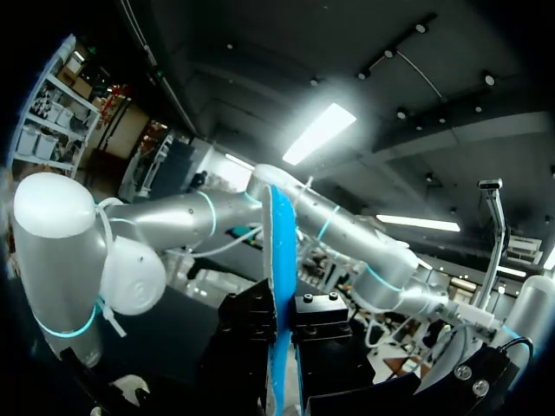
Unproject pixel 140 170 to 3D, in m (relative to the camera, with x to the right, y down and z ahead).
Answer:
(-3.226, -0.965, 3.177)

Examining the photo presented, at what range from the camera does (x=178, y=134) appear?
393.9 centimetres

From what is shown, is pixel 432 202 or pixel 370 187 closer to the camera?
pixel 432 202

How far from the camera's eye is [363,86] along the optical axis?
1592 mm

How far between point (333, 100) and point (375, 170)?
1.543m

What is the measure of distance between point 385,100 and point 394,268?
6.962 ft

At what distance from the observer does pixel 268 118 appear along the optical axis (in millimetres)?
3107

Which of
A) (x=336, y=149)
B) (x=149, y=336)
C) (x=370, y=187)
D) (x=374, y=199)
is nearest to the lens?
(x=149, y=336)

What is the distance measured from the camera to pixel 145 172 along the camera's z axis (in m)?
3.212

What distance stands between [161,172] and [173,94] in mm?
2418

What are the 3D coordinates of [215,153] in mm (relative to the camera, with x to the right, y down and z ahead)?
(-1807, -1604, 4600)

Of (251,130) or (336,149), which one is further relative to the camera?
(251,130)

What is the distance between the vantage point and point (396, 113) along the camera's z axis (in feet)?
5.503

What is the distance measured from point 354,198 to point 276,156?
90.41 inches

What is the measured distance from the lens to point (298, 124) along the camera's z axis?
9.487ft

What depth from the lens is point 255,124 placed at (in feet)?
11.547

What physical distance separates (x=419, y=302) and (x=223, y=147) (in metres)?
4.894

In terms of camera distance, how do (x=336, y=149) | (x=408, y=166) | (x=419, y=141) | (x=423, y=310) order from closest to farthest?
(x=423, y=310), (x=419, y=141), (x=408, y=166), (x=336, y=149)

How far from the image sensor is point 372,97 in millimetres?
1675

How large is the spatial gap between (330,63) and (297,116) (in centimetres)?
125.1

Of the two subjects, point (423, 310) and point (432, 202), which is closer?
point (423, 310)

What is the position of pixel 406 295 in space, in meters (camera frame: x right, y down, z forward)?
(0.348, 0.233, 0.387)

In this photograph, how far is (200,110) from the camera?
11.459ft
